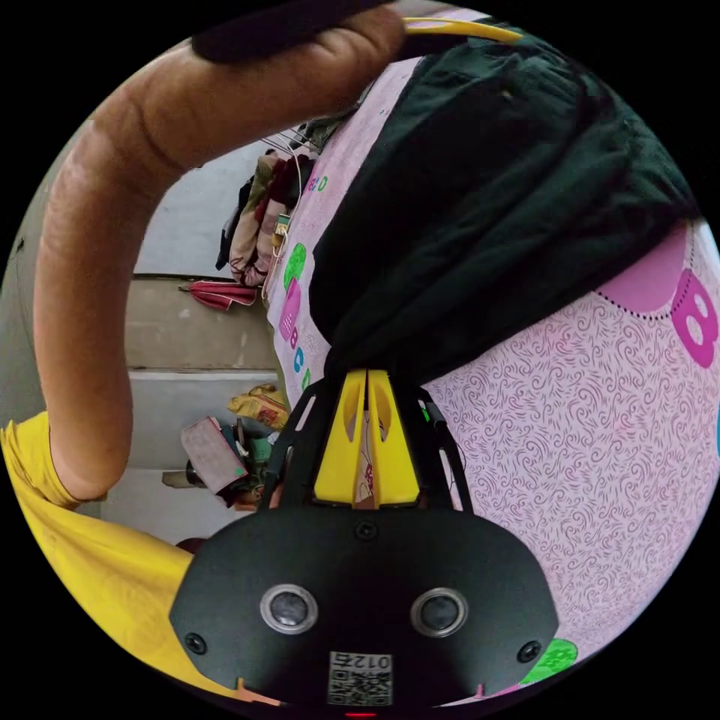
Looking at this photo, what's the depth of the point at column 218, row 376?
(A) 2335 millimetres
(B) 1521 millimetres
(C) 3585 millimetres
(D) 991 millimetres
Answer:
B
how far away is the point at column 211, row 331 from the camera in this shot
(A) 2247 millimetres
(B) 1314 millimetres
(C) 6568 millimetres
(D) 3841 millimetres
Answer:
B
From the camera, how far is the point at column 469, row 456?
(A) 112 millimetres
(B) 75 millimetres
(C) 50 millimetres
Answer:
A
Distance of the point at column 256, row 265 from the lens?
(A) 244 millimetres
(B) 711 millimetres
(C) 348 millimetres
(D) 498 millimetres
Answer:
B
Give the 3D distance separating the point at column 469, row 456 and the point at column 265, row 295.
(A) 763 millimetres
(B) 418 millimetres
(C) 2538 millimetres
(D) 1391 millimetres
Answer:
A
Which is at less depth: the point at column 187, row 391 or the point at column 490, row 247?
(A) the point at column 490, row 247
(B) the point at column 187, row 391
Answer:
A
